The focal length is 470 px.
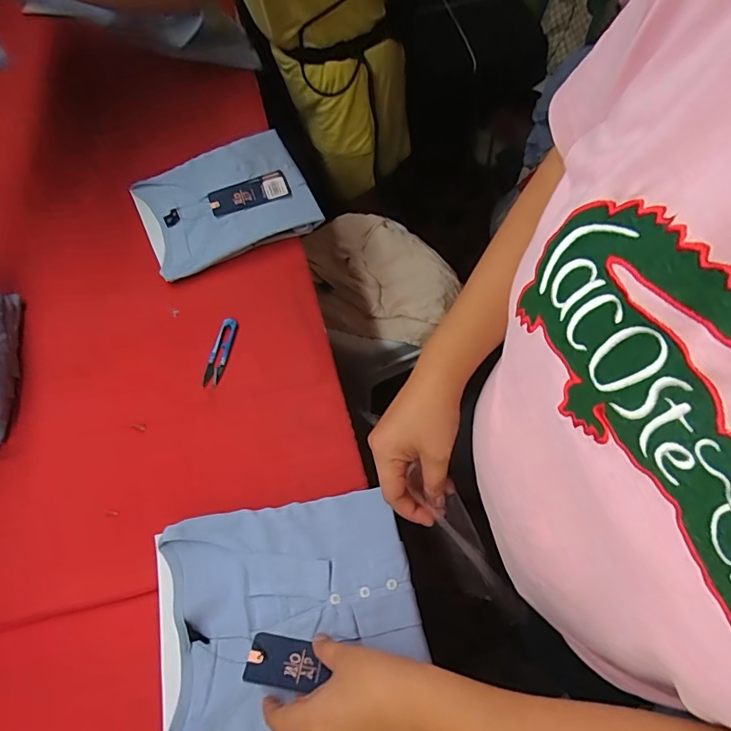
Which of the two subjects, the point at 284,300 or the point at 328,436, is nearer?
the point at 328,436

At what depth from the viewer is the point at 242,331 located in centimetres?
64.9

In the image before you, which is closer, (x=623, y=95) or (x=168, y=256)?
(x=623, y=95)

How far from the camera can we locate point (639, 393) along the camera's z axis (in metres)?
0.217

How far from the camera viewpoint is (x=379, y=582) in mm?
468

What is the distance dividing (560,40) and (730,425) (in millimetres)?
1419

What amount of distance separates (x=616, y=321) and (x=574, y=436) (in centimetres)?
6.8

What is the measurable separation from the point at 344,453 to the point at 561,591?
11.66 inches

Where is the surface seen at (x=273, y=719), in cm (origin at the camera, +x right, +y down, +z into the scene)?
(-7.7, 29.7, 38.5)

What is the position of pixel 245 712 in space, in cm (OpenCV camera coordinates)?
(-11.3, 32.8, 43.3)

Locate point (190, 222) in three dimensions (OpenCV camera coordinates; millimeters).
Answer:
(-263, -214, 712)

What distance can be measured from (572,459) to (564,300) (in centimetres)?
8.8

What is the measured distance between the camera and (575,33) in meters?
1.210

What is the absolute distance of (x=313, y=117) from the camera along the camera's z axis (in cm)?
103.5

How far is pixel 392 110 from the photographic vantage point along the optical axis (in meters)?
1.052

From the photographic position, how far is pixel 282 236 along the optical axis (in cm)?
71.6

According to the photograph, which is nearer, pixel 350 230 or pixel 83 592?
pixel 83 592

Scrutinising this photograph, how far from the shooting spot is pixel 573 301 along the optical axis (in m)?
0.242

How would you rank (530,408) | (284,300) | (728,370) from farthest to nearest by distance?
(284,300) → (530,408) → (728,370)

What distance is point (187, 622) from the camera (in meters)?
0.456

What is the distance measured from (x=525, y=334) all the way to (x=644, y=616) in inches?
6.19

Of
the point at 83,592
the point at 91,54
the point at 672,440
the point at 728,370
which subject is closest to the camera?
the point at 728,370

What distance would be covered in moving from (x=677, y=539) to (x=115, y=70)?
1131mm
